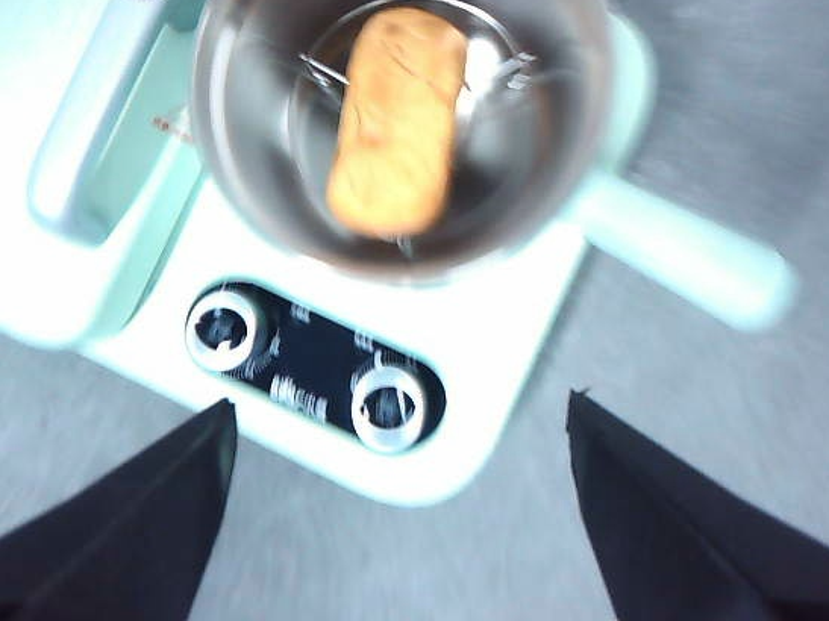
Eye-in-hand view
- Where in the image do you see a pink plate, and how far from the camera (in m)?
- I'd need a view that shows the pink plate, and this one doesn't.
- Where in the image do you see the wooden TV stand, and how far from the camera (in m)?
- I can't tell, because I don't see any wooden TV stand.
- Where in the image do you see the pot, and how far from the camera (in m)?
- (243, 106), 0.265 meters
